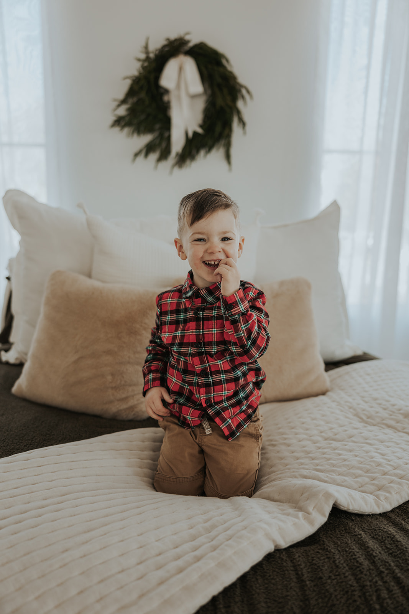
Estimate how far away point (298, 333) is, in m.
1.18
